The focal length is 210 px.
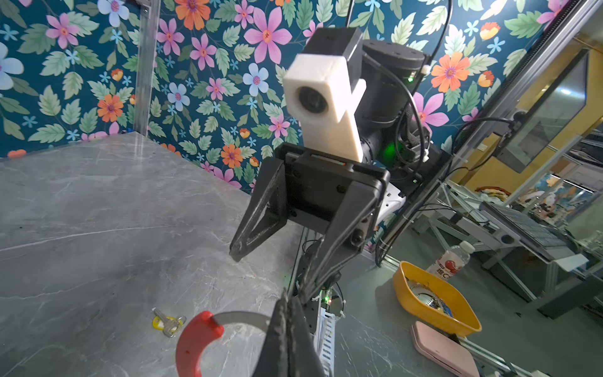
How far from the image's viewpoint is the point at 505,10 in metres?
0.488

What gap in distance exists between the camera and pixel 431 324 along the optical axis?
0.612 metres

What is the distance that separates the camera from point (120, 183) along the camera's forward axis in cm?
56.4

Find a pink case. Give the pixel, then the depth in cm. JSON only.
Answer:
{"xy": [443, 349], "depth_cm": 54.4}

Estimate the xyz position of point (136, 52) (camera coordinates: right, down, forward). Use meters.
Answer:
(-0.497, -0.422, 0.685)

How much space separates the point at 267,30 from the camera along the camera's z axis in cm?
61.1

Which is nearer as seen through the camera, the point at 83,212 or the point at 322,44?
the point at 322,44

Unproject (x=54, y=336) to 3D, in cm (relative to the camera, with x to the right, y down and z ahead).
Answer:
(-33.6, 19.5, 30.0)

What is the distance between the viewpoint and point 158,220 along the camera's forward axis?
0.524 meters

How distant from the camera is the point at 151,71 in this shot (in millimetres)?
732

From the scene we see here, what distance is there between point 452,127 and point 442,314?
494mm

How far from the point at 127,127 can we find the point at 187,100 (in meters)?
0.247

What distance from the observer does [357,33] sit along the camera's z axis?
0.371 ft

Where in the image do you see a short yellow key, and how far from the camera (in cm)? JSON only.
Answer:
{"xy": [168, 321], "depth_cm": 37.0}

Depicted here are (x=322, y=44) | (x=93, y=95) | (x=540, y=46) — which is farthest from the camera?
(x=93, y=95)

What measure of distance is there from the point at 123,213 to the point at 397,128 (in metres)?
0.588

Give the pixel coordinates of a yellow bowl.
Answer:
(433,300)

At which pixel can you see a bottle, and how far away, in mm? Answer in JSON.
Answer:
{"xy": [451, 261], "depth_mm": 749}

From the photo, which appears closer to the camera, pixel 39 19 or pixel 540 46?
pixel 39 19

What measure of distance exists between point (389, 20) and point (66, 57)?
82.0 centimetres

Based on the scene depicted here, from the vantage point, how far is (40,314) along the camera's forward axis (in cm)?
31.0
